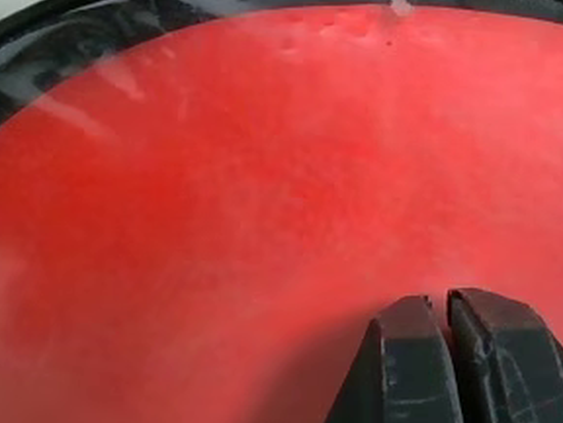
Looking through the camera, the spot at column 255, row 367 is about 10.3 cm away.
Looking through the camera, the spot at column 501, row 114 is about 13.1 cm away.
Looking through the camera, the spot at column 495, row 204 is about 11.9 cm away.
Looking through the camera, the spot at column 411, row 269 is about 11.2 cm away.
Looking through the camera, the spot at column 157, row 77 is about 13.3 cm away.
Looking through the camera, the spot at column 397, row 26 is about 14.2 cm away.
